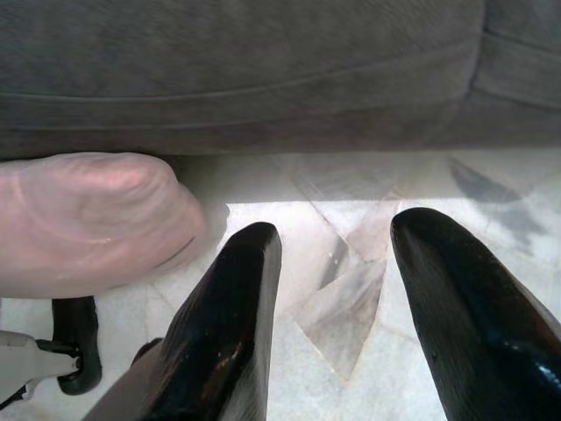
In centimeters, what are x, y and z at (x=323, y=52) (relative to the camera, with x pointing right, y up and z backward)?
(3.5, 12.0, -27.7)

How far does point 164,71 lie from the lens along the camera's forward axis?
280mm

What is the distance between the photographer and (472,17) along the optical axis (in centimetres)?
27.1

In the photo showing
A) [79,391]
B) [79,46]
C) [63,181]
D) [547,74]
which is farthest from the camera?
[79,391]

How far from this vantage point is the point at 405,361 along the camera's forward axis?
66.2 cm

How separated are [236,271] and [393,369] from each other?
697 millimetres

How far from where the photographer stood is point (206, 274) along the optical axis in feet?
0.230

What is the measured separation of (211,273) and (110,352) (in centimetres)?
69.5

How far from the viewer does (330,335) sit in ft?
2.148

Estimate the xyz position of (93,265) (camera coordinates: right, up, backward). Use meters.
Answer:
(-0.242, -0.079, -0.461)

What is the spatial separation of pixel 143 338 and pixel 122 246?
0.267 metres

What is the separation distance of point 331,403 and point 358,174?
427mm

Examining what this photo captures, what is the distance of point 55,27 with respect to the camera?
246mm

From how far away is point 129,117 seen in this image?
330 mm

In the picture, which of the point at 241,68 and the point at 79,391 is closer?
the point at 241,68

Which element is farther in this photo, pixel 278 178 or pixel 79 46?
pixel 278 178

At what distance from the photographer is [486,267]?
0.065 meters

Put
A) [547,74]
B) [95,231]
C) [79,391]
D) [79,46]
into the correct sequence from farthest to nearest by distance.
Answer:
1. [79,391]
2. [95,231]
3. [547,74]
4. [79,46]

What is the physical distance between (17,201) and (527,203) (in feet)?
2.745

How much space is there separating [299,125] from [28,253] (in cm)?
35.2

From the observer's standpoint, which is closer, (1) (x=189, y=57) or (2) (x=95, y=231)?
(1) (x=189, y=57)

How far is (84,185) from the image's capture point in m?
0.368

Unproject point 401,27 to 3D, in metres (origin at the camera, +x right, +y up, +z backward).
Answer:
(0.096, 0.136, -0.270)
